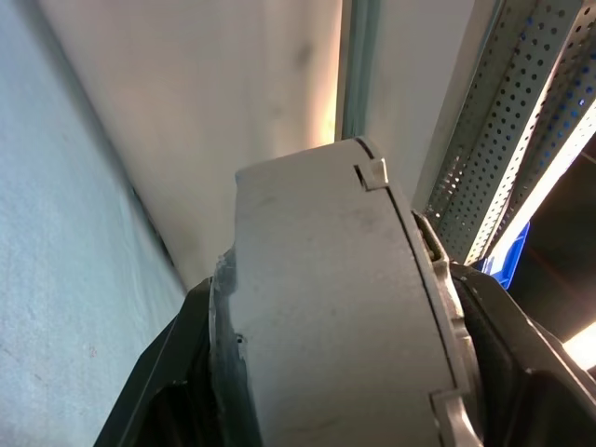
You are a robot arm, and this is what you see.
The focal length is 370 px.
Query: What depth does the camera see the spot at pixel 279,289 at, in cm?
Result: About 6.9 centimetres.
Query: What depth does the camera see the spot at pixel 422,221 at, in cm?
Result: About 7.9 centimetres.
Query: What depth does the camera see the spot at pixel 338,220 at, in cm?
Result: About 7.3 centimetres.
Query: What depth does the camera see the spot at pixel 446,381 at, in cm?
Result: About 6.0 centimetres.
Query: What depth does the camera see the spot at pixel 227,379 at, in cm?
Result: About 6.8 centimetres.
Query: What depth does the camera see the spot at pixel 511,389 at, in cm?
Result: About 6.1 centimetres.
